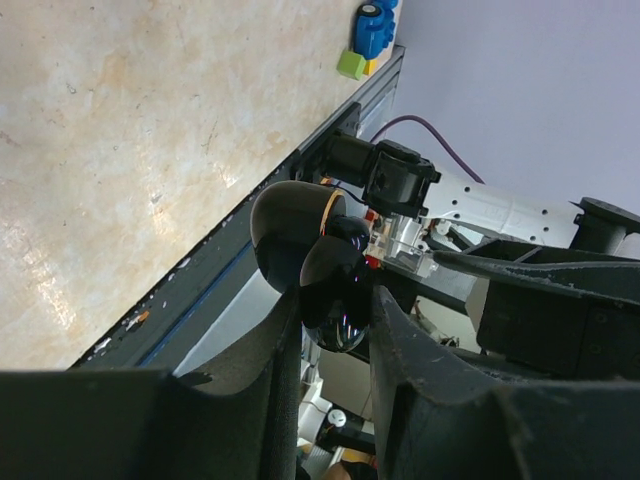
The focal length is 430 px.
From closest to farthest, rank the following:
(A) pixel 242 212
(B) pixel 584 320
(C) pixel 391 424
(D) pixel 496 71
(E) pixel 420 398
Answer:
(E) pixel 420 398 < (C) pixel 391 424 < (B) pixel 584 320 < (A) pixel 242 212 < (D) pixel 496 71

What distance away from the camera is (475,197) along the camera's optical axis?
53.2cm

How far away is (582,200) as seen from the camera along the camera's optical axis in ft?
1.755

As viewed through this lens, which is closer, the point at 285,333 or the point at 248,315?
the point at 285,333

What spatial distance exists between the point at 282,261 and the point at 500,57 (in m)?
0.714

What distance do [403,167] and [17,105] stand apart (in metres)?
0.407

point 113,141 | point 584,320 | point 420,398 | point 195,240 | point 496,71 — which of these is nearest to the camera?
point 420,398

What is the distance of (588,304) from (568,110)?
2.076ft

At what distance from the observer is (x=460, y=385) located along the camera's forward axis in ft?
0.235

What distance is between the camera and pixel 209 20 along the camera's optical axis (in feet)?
0.955

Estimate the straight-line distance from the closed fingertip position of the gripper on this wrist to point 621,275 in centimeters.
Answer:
12.9

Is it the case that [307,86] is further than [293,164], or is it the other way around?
[293,164]

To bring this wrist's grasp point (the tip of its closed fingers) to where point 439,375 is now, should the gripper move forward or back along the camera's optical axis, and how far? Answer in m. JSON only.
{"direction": "back", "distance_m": 0.072}

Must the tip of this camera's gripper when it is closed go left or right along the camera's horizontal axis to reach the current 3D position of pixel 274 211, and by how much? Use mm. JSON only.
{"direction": "left", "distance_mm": 21}

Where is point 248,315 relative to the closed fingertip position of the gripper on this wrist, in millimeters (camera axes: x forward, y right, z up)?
(427, -100, -80)

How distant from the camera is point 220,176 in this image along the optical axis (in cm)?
38.6

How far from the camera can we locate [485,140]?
0.805 m

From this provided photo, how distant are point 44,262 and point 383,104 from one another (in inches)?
26.01

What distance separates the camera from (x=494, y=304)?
0.228 m

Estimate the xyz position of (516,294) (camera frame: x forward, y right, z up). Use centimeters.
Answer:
(22.2, 10.3, -2.9)

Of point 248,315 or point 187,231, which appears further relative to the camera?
point 248,315

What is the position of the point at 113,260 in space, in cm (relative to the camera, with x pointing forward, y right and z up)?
(30.1, -14.1, -1.4)

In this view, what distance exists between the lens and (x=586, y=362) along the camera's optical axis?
20.0 centimetres

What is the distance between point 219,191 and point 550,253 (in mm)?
278

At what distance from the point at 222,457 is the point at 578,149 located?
2.783ft

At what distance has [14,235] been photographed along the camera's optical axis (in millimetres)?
225

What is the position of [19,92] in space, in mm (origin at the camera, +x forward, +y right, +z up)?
(198, -135, 66)
